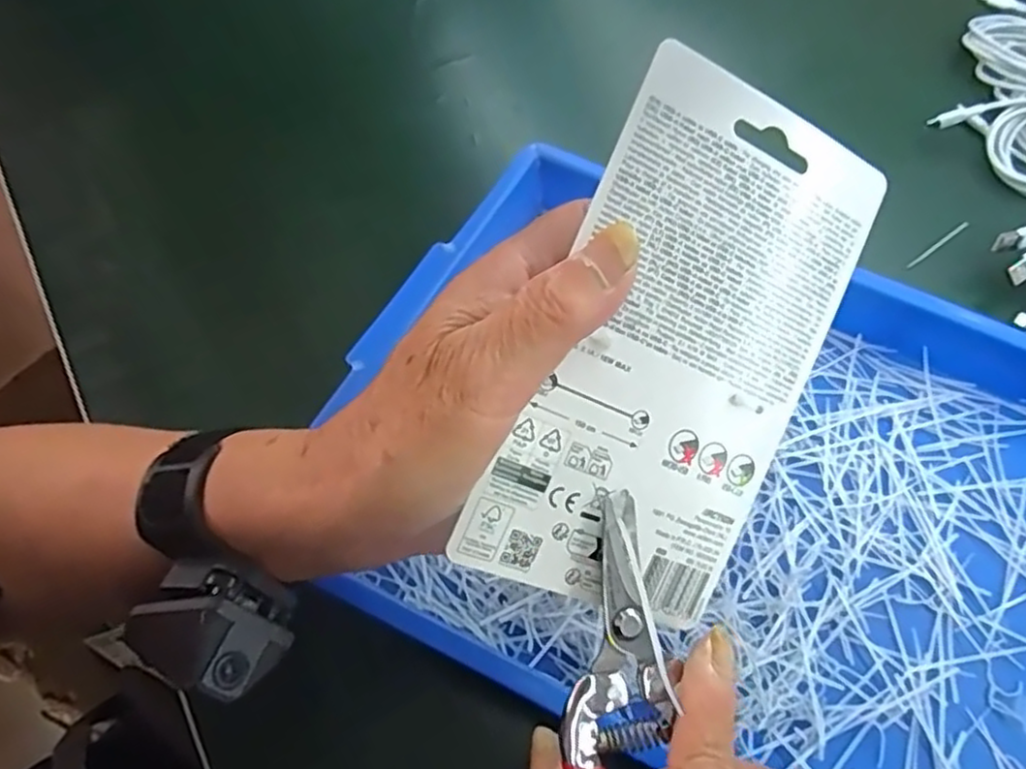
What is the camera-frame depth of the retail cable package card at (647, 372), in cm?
23.6
